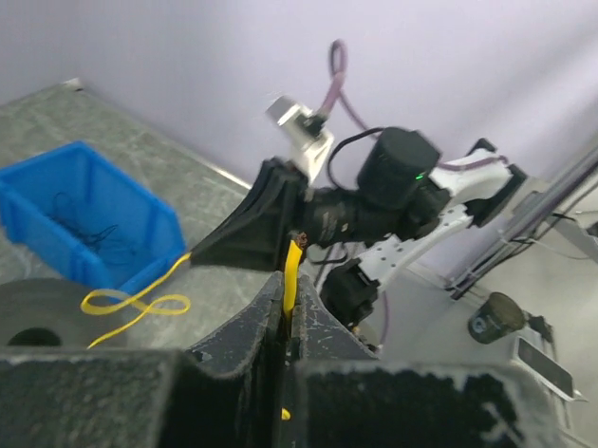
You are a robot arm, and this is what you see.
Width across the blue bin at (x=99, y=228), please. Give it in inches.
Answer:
6.8 in
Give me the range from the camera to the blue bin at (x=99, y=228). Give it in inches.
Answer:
27.0 in
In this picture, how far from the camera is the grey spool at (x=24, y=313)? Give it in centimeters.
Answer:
49.0 cm
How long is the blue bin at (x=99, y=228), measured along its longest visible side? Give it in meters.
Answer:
0.254 m
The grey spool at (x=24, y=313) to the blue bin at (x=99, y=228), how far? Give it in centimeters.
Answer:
22.1 cm
